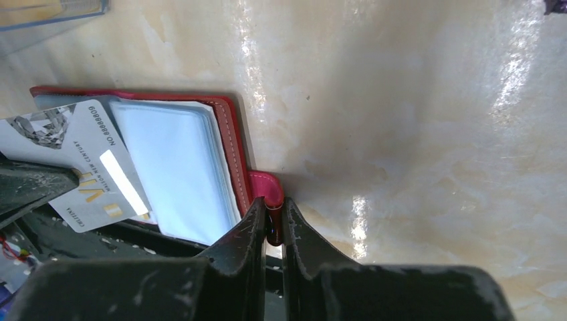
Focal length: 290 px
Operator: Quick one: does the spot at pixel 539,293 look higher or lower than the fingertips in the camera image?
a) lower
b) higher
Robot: a) lower
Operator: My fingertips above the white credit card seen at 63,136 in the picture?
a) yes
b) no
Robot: b) no
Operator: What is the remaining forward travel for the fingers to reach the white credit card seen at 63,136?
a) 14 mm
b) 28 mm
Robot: b) 28 mm
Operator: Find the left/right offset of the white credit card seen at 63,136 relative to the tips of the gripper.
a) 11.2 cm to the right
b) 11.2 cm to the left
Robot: b) 11.2 cm to the left
